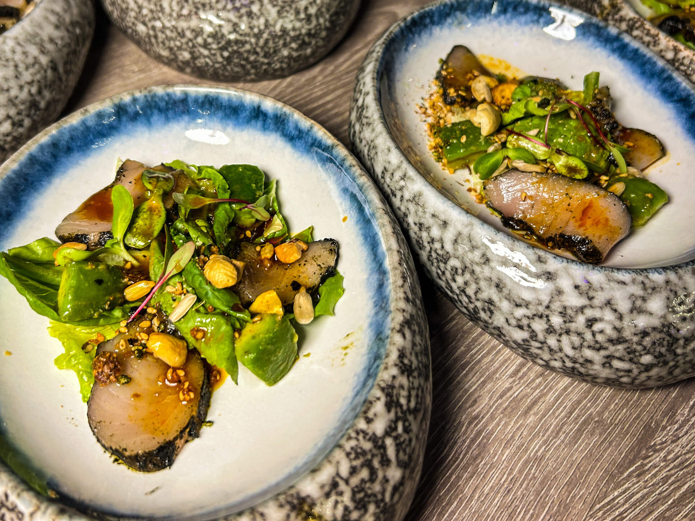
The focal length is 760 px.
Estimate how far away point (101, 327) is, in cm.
25.6
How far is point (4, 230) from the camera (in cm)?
26.3
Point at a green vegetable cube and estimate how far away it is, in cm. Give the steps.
Position in the image: (268, 347)
Edges: (263, 381), (272, 313)
Size in pixels = sqrt((272 - 263)^2 + (381 - 313)^2) = 69 px
Real size ≈ 2.2 cm
Depth = focal length * real size / size in pixels = 760 * 2.2 / 69 = 24.2 cm
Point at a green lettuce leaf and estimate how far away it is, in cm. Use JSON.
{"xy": [44, 292], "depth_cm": 25.1}
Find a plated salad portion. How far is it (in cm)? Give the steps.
Position in the image: (173, 296)
Edges: (57, 366), (312, 229)
Size in pixels = sqrt((312 - 57)^2 + (366 - 229)^2) = 289 px
Real size ≈ 9.8 cm
Depth = focal length * real size / size in pixels = 760 * 9.8 / 289 = 25.8 cm
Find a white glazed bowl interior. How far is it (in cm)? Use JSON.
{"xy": [570, 67], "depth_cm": 35.8}
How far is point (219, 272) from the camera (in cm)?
25.0
